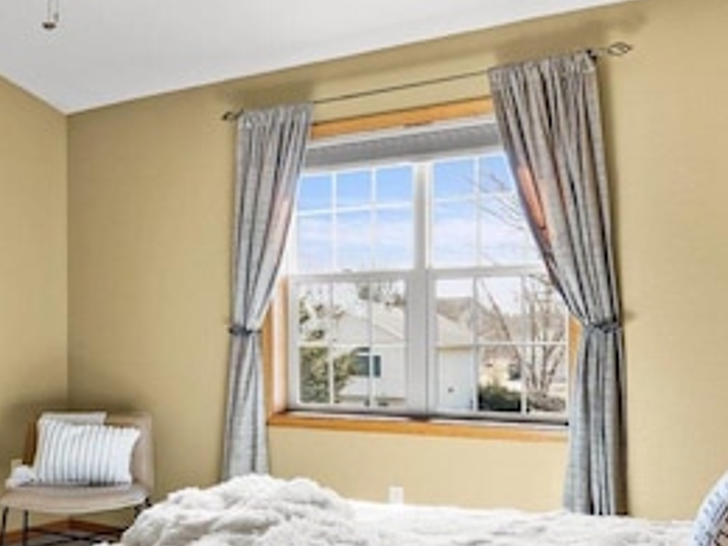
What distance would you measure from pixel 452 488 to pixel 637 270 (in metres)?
1.23

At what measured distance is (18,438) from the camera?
15.8 ft

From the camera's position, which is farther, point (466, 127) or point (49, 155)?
point (49, 155)

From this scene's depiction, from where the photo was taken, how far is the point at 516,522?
2357mm

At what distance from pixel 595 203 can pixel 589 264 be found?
0.81ft

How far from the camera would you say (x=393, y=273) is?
4336 mm

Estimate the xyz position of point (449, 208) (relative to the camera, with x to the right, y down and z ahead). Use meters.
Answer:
(0.39, -0.30, 4.25)

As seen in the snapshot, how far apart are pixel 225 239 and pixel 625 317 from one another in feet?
6.66

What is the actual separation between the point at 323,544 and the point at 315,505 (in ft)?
1.04

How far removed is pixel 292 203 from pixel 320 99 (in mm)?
520

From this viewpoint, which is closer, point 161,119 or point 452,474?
point 452,474

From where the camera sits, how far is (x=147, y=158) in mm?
4867

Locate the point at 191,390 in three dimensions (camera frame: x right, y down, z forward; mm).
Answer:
(-915, 624, 4631)

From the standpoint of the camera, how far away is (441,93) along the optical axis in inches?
162

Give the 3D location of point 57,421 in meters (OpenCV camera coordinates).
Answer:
(-1.56, 0.76, 4.42)

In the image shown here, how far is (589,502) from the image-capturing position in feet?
11.7

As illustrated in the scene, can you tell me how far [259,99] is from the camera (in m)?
4.57

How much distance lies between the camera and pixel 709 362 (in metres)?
3.51

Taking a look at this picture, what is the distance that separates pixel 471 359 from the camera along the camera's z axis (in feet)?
13.6

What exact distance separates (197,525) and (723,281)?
7.88ft
